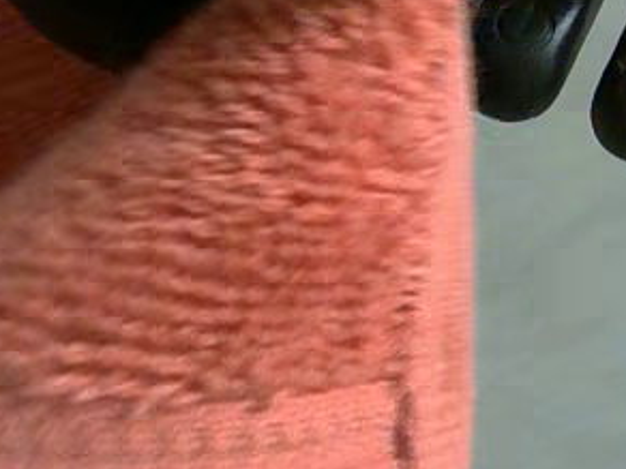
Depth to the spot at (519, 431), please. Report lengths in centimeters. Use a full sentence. The estimated depth of the spot at (519, 431) from the camera is 56.8 cm.
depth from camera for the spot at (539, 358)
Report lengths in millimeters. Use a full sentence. The spot at (539, 358) appears at a camera distance of 559 mm.
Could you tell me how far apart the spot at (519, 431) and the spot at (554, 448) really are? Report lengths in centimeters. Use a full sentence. The actual distance between the spot at (519, 431) and the spot at (554, 448) is close to 2.6 cm.
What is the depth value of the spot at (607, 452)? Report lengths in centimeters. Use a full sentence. The range from the camera to the spot at (607, 452) is 56.5 cm.
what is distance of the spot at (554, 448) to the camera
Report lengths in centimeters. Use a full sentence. Looking through the camera, the spot at (554, 448) is about 56.8 cm away.
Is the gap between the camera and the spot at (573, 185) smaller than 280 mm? no
